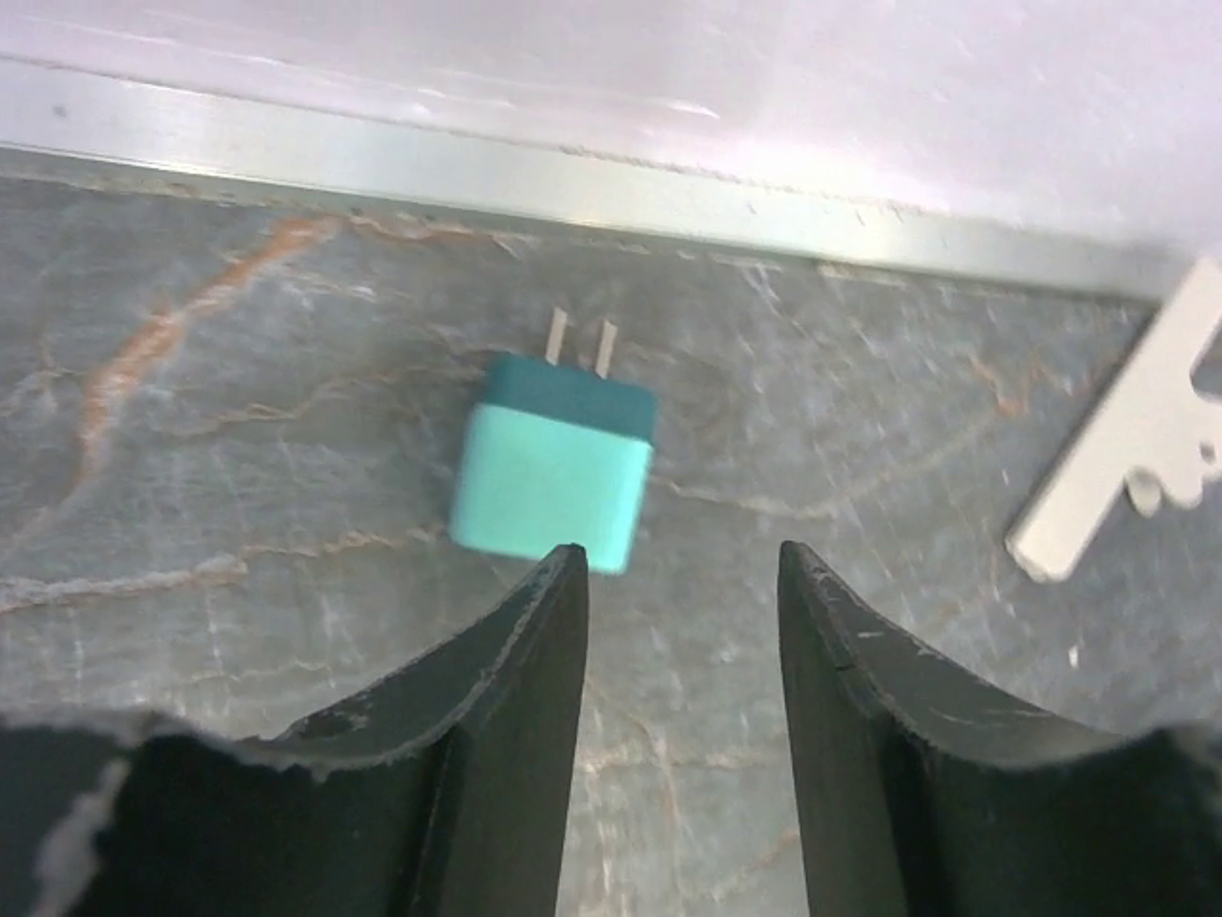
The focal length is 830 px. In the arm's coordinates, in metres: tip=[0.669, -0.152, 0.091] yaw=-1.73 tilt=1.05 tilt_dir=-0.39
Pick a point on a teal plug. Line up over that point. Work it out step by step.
Teal plug: pixel (562, 421)
Spot straight below the gripper: (578, 565)
Offset right in the picture ≈ -0.011 m
Offset up in the picture ≈ 0.033 m
Picture right, in the arm's axes = (cos(yaw), sin(yaw)) = (cos(-1.73), sin(-1.73)) = (-0.159, -0.987)
Picture up, in the arm's axes = (-sin(yaw), cos(yaw)) = (0.987, -0.159)
Move = offset right × picture right + offset up × picture up = -0.011 × (-0.159, -0.987) + 0.033 × (0.987, -0.159) = (0.034, 0.006) m
Goal = tip + move = (0.669, -0.152) + (0.034, 0.006) = (0.703, -0.146) m
Length of the move = √(0.034² + 0.006²) = 0.035 m
Lined up already (within 0.02 m)? 0.035 ≥ 0.02, so no
